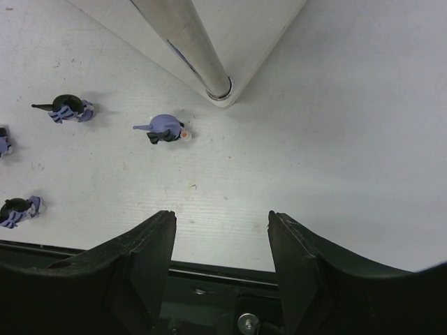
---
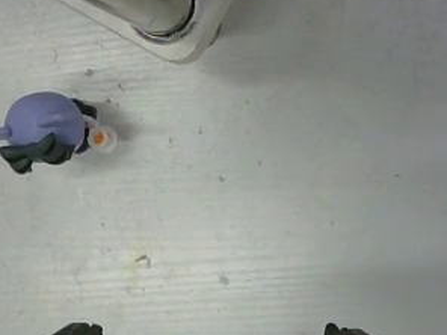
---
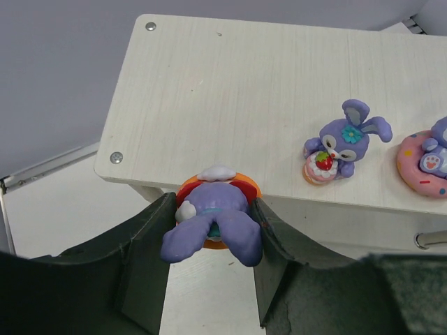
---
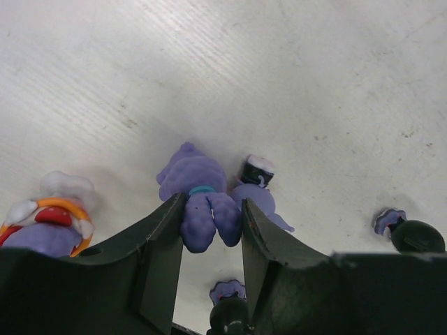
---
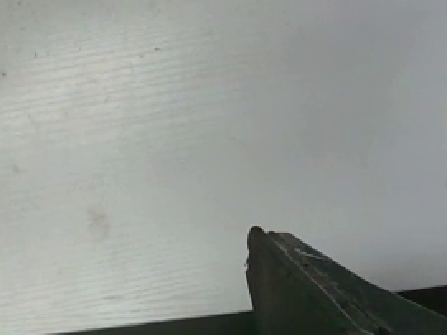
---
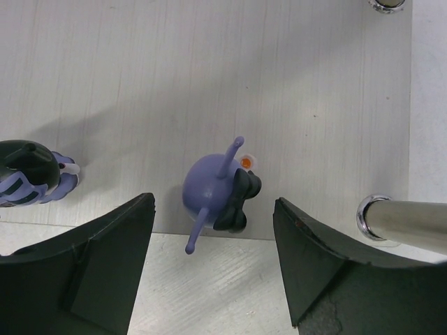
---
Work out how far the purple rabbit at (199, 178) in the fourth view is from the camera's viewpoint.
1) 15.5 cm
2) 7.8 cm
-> 1
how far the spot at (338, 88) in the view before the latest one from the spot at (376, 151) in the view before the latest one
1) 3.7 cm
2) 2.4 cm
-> 1
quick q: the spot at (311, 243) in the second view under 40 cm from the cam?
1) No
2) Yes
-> 2
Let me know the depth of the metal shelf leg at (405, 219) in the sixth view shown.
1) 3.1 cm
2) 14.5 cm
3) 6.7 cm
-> 2
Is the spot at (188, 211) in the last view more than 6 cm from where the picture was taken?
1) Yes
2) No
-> 1
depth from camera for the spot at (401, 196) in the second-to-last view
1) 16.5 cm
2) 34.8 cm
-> 2
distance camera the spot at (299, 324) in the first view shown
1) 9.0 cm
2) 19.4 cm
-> 1
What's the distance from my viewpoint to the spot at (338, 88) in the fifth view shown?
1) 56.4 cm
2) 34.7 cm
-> 2
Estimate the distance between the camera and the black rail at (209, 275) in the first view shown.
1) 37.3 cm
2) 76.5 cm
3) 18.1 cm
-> 1
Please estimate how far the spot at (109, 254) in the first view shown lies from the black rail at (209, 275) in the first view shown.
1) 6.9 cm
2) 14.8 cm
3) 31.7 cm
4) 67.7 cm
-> 3
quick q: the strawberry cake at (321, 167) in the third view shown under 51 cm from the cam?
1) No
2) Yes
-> 2
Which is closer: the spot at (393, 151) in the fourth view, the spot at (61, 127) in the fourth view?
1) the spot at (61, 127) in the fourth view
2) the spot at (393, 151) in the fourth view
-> 1
